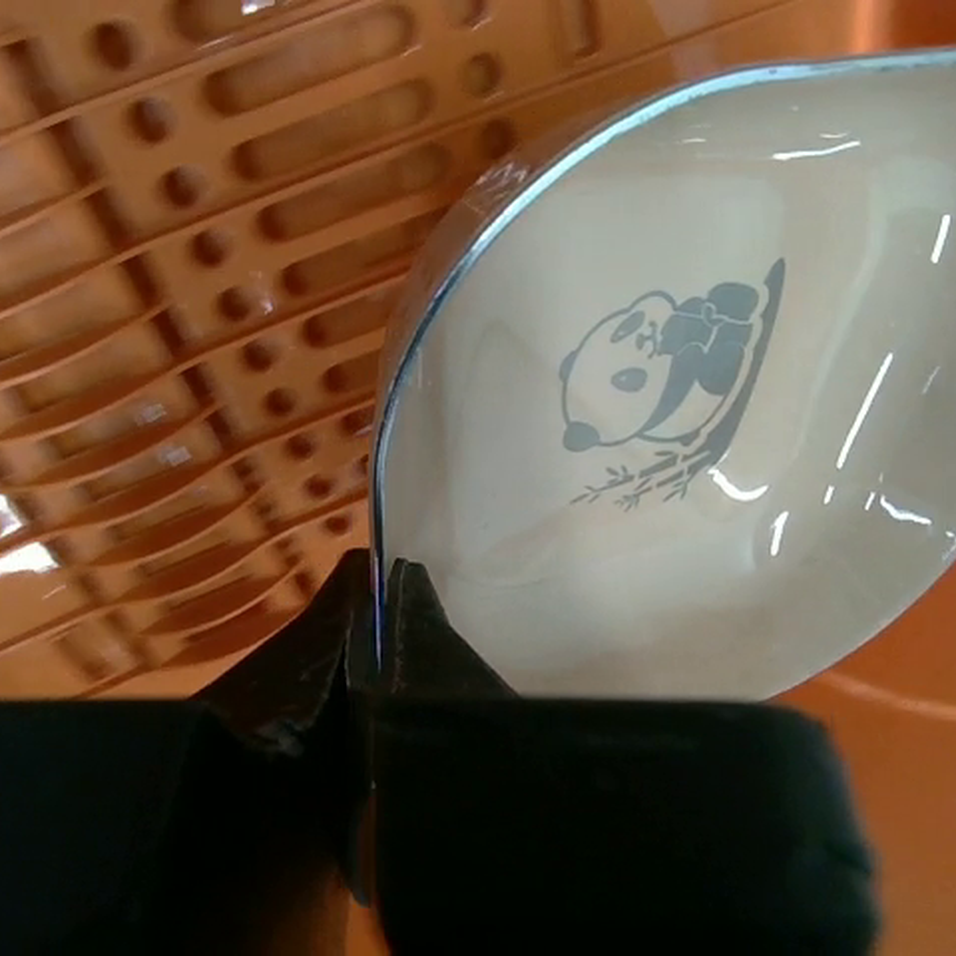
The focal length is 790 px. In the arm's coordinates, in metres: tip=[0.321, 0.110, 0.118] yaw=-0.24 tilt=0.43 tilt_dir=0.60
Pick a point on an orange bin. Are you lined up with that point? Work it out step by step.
Orange bin: pixel (100, 239)
Going straight down, the gripper lands at: (306, 381)
Gap right in the picture ~ -0.046 m
Gap up in the picture ~ 0.044 m
Picture right, in the arm's axes = (cos(yaw), sin(yaw)) = (cos(-0.24), sin(-0.24)) = (0.971, -0.238)
Picture up, in the arm's axes = (-sin(yaw), cos(yaw)) = (0.238, 0.971)
Move = gap right * picture right + gap up * picture up = -0.046 * (0.971, -0.238) + 0.044 * (0.238, 0.971) = (-0.034, 0.054) m
New position = tip + move = (0.321, 0.110) + (-0.034, 0.054) = (0.287, 0.164) m
Length of the move = sqrt((-0.034)**2 + 0.054**2) = 0.064 m
Lined up (within 0.02 m)? 0.064 >= 0.02, so no
